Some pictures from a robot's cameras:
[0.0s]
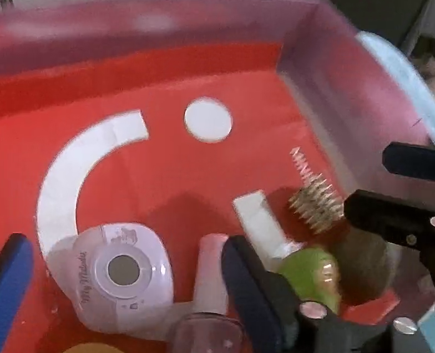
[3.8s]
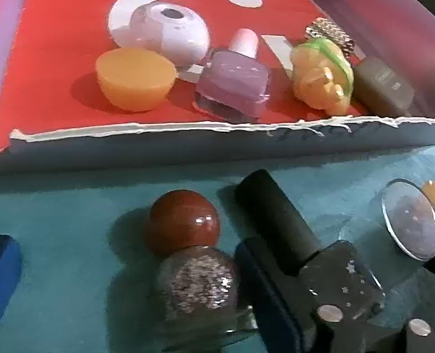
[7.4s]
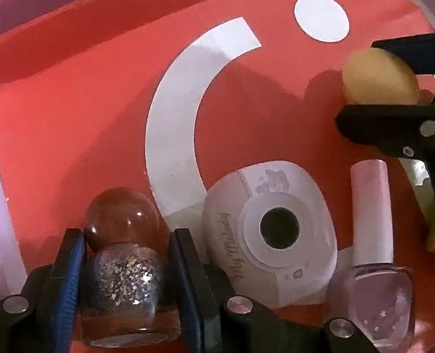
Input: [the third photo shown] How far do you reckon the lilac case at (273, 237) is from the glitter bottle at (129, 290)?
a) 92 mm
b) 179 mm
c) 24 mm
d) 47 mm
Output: d
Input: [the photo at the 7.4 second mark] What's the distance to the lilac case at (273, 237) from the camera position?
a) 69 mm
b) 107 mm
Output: b
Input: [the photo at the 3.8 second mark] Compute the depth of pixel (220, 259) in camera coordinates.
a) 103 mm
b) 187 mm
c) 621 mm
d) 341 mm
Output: a
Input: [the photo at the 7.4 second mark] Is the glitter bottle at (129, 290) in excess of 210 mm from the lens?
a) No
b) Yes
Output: a
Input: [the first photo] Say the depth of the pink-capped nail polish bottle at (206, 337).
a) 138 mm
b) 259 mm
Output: a
